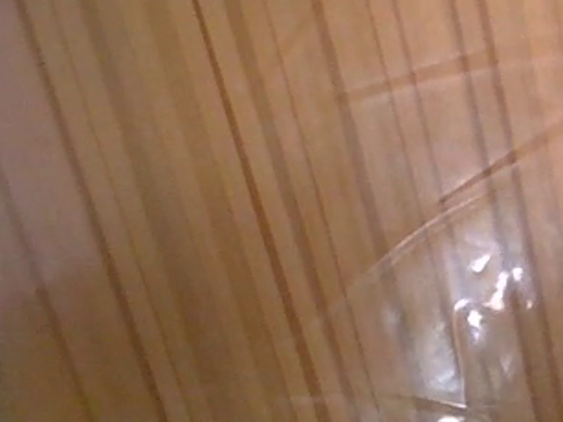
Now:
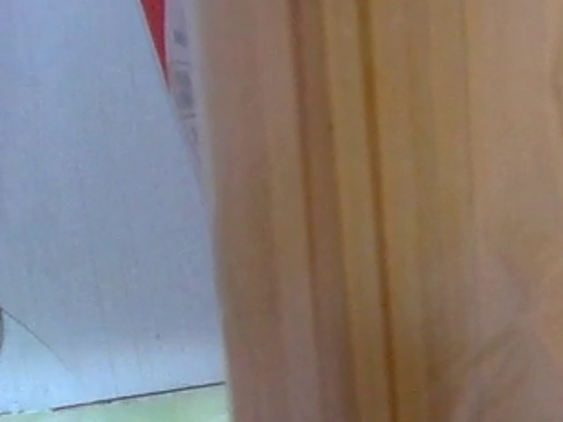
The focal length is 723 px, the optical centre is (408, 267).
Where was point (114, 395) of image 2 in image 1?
out of view
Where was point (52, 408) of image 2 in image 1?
out of view
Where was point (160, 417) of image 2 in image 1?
out of view
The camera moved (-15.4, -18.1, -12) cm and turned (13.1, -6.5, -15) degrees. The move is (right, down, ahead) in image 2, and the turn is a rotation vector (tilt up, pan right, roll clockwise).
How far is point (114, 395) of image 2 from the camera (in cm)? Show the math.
In image 1: out of view, so can't triangulate
Estimated depth ≈ 19.6 cm
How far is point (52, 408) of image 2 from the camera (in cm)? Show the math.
In image 1: out of view, so can't triangulate
Estimated depth ≈ 19.6 cm
